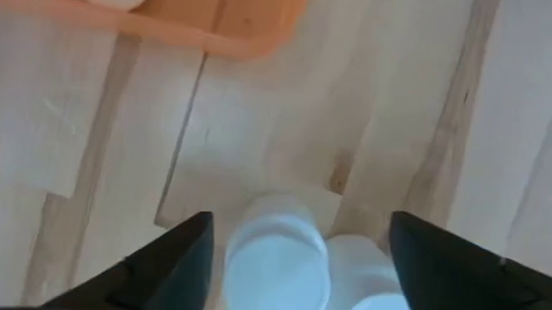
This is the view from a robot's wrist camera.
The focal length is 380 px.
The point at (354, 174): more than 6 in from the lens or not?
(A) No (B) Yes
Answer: B
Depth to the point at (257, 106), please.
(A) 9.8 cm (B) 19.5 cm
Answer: B
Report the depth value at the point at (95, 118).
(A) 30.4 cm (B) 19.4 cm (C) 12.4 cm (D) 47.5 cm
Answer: B
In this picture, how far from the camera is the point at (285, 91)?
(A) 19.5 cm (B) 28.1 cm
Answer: A
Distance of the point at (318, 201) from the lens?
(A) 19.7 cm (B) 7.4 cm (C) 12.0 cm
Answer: A
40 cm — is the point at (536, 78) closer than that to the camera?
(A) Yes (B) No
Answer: A
